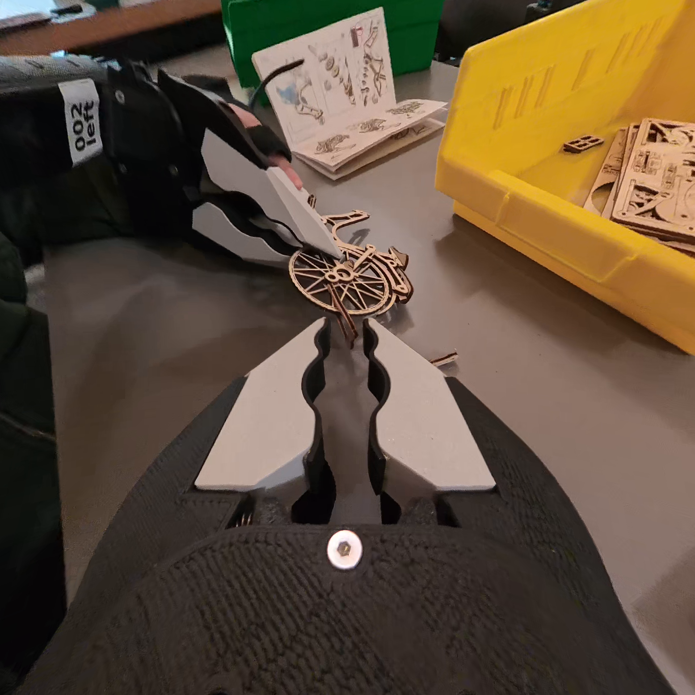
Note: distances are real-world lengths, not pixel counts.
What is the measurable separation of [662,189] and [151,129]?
0.352 meters

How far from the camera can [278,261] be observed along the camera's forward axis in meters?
0.197

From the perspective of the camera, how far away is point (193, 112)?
164 mm

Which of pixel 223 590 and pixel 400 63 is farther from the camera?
pixel 400 63

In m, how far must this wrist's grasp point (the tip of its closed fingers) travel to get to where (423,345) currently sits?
0.063

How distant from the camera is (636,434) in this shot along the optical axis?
0.490ft

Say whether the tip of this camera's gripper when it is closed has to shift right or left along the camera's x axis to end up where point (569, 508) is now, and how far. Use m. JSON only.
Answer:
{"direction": "right", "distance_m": 0.046}

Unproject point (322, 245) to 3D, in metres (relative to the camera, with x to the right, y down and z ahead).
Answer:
(-0.016, -0.064, 0.184)

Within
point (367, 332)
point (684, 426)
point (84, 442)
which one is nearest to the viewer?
point (367, 332)

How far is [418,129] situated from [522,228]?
9.19 inches

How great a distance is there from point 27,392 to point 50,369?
0.85 inches

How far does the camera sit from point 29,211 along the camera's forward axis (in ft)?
0.836

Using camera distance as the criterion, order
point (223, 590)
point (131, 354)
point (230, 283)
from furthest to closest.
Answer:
point (230, 283) > point (131, 354) > point (223, 590)

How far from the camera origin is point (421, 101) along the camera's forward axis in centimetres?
34.8

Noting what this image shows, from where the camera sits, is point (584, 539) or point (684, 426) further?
point (684, 426)

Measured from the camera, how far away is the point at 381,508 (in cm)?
14.3

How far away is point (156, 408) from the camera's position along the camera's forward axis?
0.600 ft

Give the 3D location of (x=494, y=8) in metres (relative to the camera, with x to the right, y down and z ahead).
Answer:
(0.229, -0.527, 0.453)

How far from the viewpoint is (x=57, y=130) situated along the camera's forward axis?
148 mm

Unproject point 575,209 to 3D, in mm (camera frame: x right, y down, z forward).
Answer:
(131, -79, 167)

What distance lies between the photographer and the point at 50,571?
0.204m

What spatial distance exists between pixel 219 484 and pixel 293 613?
31mm

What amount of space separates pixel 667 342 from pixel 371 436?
21.1 cm

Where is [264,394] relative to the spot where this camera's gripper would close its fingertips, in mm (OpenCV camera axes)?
(-25, 28, -64)

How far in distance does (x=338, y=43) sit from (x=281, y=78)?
7.8 cm

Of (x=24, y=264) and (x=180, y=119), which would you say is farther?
(x=24, y=264)

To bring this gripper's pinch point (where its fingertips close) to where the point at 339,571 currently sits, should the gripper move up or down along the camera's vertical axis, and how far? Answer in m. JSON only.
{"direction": "down", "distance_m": 0.050}
